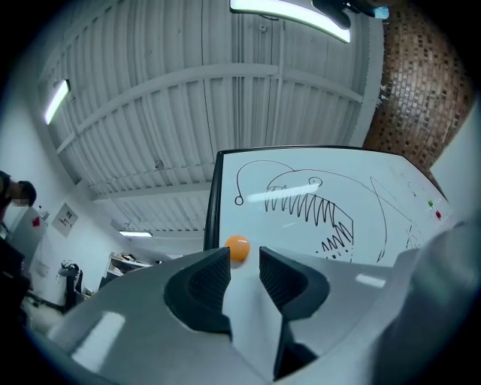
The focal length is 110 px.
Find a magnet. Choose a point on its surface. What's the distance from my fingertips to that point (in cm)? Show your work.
Where the fingertips would meet: at (249, 243), depth ~ 11.0 cm
Magnet: at (237, 247), depth ~ 12.1 cm
Forward = object depth - fingertip depth = 12.1 - 11.0 = 1.1 cm
Right of the fingertips ~ -1.3 cm
Down from the fingertips ~ 0.9 cm
Total distance = sqrt(forward**2 + right**2 + down**2) = sqrt(1.1**2 + (-1.3)**2 + 0.9**2) = 1.9 cm
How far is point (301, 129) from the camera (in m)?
1.361
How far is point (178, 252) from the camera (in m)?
2.969
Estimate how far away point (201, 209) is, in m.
2.214
